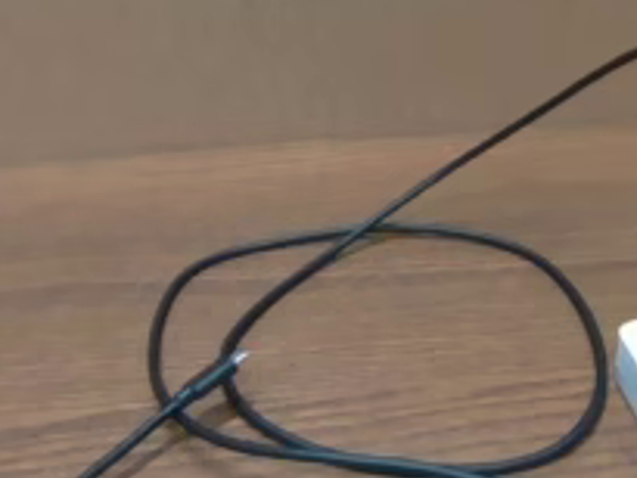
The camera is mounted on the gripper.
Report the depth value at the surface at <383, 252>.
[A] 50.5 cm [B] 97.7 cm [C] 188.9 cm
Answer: [A] 50.5 cm
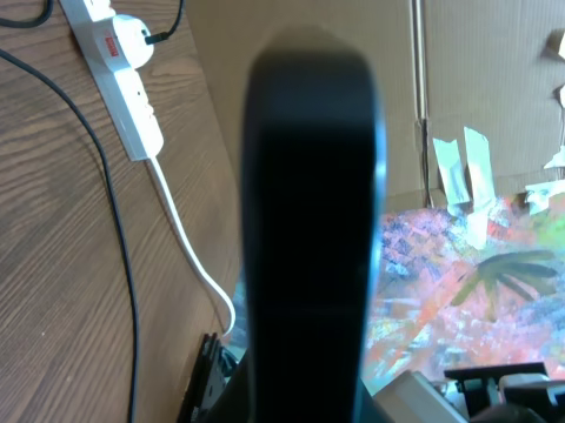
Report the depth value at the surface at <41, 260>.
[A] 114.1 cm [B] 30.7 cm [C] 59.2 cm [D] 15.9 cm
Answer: [B] 30.7 cm
